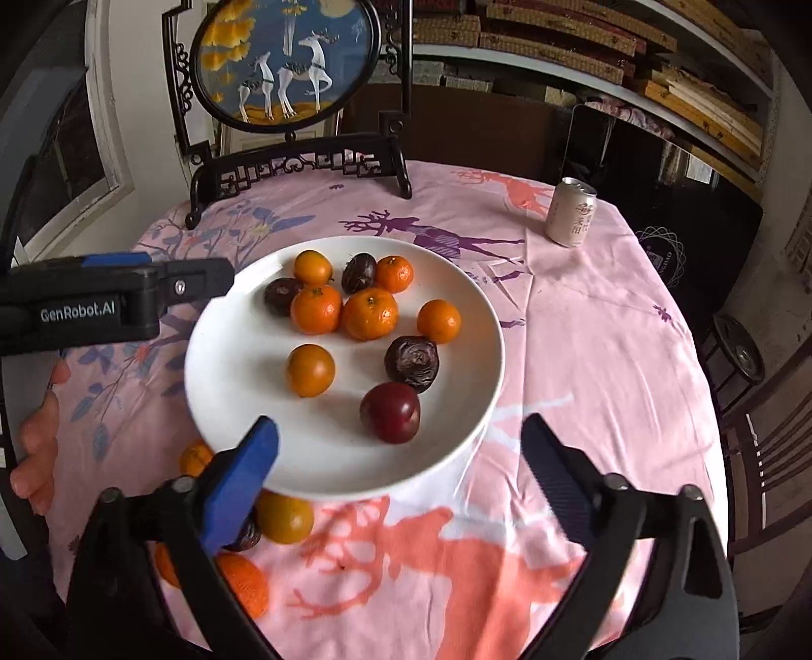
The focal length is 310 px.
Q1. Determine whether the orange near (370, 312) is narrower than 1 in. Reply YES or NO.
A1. NO

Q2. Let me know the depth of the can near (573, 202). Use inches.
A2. 13.6 in

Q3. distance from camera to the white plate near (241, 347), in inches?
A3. 9.9 in

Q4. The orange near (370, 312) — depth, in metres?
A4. 0.242 m

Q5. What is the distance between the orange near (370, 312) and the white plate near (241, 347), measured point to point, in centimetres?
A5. 12.2 cm

